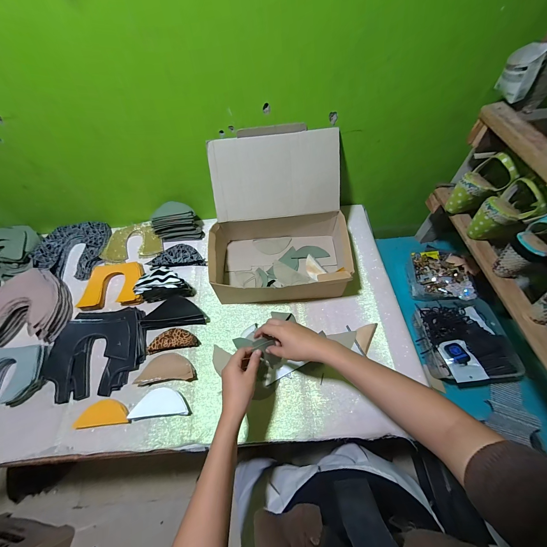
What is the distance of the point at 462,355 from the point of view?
57.6 cm

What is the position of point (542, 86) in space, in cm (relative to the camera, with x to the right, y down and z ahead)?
(51.8, -36.0, 47.1)

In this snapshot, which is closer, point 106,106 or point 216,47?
point 216,47

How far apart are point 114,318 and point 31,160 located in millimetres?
425

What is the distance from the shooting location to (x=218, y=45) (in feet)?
1.452

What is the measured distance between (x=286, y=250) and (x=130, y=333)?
1.451 ft

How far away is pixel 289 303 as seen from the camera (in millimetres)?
622

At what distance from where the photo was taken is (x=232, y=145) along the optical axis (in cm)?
57.4

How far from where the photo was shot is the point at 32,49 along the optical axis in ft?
1.404

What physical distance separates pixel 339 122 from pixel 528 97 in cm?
36.3

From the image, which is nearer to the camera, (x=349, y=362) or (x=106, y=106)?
(x=349, y=362)

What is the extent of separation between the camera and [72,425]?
0.500 m

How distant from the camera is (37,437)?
491 millimetres

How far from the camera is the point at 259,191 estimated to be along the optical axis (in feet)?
2.030

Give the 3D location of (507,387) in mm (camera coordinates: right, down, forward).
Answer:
(575, 280, 601)

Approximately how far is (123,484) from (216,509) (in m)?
1.042

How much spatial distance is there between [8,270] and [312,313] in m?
0.810

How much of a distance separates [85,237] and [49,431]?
1.597 ft

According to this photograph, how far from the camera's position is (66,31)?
41.4cm

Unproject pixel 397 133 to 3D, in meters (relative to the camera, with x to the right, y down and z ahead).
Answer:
(0.301, -0.342, 0.596)

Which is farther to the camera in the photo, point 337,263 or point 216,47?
point 337,263

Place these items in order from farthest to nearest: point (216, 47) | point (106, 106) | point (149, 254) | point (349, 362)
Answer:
point (149, 254), point (106, 106), point (216, 47), point (349, 362)

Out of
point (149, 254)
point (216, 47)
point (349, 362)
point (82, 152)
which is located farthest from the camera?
point (149, 254)
